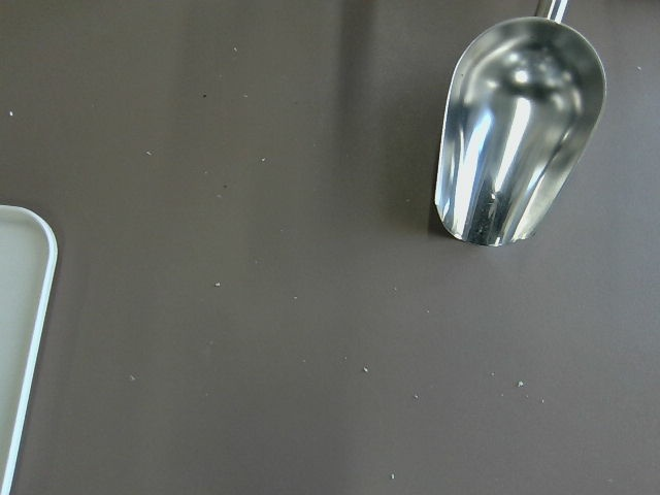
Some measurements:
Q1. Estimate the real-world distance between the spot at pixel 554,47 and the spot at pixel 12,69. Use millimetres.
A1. The spot at pixel 554,47 and the spot at pixel 12,69 are 399 mm apart.

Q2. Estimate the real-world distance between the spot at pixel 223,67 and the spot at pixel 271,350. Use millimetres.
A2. The spot at pixel 223,67 and the spot at pixel 271,350 are 214 mm apart.

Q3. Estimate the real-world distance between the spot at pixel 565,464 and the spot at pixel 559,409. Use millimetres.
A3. The spot at pixel 565,464 and the spot at pixel 559,409 are 34 mm apart.

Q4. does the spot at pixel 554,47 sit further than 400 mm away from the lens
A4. no

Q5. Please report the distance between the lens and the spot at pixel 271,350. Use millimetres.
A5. The z-distance from the camera to the spot at pixel 271,350 is 326 mm.

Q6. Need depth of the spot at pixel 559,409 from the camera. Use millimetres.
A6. Looking through the camera, the spot at pixel 559,409 is about 311 mm away.

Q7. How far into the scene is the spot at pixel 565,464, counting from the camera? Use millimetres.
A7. The camera is separated from the spot at pixel 565,464 by 305 mm.

